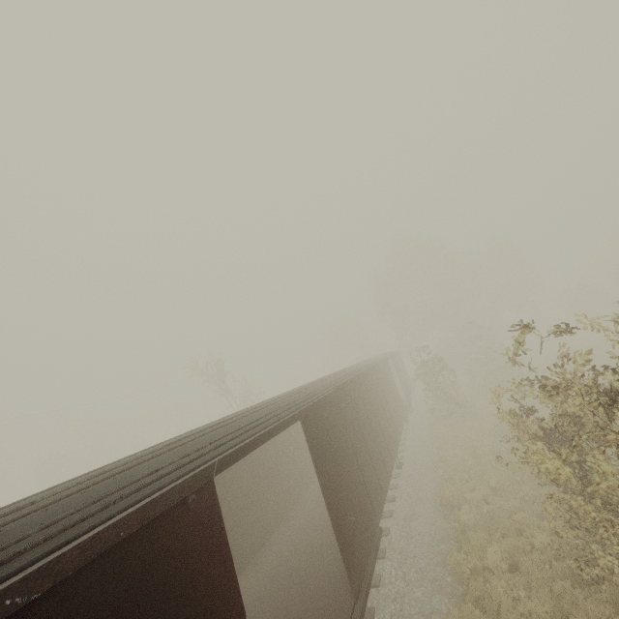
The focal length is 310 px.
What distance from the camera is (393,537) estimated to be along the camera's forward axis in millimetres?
9359

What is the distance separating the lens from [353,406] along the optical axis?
9750mm

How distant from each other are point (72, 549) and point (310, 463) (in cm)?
1197

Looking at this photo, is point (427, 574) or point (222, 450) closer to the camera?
point (222, 450)

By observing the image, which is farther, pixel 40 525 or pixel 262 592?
pixel 262 592

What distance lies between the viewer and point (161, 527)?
289 centimetres

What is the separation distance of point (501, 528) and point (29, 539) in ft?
37.2

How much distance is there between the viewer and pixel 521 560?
751cm

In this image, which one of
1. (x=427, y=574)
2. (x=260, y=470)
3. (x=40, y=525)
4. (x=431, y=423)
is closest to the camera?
(x=40, y=525)

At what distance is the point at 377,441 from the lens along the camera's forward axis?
35.9ft

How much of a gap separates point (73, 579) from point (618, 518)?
331 inches

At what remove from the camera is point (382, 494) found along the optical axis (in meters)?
9.26

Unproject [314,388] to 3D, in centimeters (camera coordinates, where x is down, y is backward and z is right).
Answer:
(234, -920, 16)

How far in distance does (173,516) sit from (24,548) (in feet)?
3.78

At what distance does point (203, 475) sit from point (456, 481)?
40.8ft

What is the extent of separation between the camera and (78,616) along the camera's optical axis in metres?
2.15

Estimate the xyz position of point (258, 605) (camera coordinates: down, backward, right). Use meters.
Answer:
(6.11, -6.38, -1.05)

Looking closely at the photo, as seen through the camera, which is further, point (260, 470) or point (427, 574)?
point (260, 470)

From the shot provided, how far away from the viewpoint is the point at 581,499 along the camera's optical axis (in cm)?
614

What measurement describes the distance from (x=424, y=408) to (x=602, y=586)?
19838 millimetres

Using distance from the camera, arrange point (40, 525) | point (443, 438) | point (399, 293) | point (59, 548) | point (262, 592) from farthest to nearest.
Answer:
point (399, 293), point (443, 438), point (262, 592), point (40, 525), point (59, 548)
